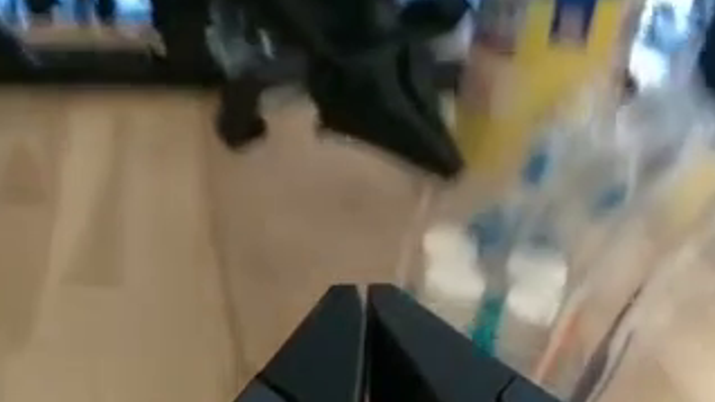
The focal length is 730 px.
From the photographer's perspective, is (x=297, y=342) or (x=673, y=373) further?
(x=673, y=373)

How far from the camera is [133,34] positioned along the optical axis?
2.229 ft

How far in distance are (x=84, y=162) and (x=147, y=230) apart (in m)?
0.098

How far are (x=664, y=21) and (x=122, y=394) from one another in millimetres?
3966

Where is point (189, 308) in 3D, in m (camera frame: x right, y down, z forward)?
(-0.088, 0.056, 0.379)

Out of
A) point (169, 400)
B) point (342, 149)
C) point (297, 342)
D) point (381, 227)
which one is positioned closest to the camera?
point (297, 342)

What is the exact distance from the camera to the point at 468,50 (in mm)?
505

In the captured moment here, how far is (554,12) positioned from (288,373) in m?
0.415

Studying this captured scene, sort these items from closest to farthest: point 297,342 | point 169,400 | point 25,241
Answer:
point 297,342
point 169,400
point 25,241

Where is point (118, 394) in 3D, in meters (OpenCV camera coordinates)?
(-0.107, 0.086, 0.321)

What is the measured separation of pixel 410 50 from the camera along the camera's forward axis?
37.1 centimetres

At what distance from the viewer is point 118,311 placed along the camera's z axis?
369 millimetres

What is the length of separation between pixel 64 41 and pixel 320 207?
1.067 ft

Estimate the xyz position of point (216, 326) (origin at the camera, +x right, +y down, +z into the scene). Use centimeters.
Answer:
(-7.2, 6.4, 37.0)

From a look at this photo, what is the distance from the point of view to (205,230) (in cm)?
44.7

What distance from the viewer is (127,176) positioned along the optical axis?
490 mm

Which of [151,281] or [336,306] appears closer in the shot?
[336,306]

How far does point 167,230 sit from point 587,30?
28.2 centimetres

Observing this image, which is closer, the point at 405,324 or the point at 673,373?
the point at 405,324

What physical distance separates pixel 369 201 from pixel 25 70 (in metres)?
0.314

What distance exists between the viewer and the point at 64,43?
2.085 ft

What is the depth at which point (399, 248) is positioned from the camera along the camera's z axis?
45.7 centimetres

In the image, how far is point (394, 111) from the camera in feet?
1.211
